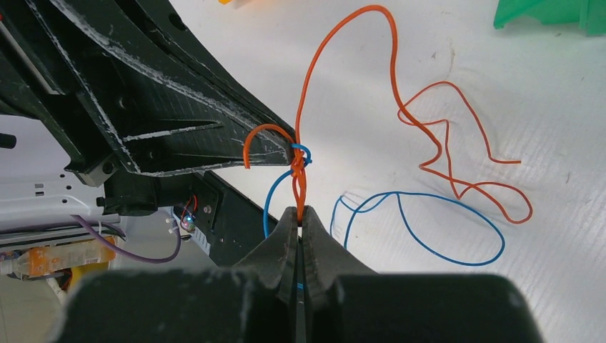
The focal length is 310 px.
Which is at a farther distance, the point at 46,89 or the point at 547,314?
the point at 547,314

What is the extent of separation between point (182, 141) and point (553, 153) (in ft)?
0.819

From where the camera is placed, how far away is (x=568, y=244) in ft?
0.703

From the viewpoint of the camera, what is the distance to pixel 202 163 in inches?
6.16

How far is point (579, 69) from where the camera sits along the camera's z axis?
21.0 cm

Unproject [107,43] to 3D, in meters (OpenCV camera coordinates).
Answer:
(-0.075, -0.050, 0.117)

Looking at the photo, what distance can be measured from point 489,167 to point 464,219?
47 mm

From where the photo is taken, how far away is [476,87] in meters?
0.252

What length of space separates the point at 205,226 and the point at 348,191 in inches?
11.27

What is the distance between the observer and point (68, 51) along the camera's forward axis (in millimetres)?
122

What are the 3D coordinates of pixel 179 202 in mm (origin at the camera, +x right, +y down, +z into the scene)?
(-216, 49, 534)

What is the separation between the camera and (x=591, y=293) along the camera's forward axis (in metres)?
0.207

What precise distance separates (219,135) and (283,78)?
27.1 centimetres

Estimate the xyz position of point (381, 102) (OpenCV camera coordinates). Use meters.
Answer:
(0.078, -0.072, 0.307)

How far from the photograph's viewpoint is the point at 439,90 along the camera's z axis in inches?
10.67

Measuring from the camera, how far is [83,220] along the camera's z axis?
1.361 ft

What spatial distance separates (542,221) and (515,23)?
5.94 inches

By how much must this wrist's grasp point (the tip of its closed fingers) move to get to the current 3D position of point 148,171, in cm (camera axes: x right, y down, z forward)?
(-7.8, -1.9, 0.9)

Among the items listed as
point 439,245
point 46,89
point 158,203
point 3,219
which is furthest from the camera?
point 158,203

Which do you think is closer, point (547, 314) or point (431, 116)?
point (547, 314)

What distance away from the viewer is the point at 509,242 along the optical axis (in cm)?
23.7

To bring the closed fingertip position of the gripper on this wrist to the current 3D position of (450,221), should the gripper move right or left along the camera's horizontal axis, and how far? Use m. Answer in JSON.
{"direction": "right", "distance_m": 0.129}

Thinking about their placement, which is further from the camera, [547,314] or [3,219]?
[3,219]

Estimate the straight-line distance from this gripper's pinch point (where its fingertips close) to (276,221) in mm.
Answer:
268

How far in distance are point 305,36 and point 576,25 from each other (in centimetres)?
25.4

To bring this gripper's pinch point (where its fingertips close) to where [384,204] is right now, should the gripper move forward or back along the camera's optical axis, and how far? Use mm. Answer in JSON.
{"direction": "forward", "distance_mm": 157}

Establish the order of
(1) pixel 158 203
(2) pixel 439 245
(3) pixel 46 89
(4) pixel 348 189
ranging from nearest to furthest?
(3) pixel 46 89, (2) pixel 439 245, (4) pixel 348 189, (1) pixel 158 203
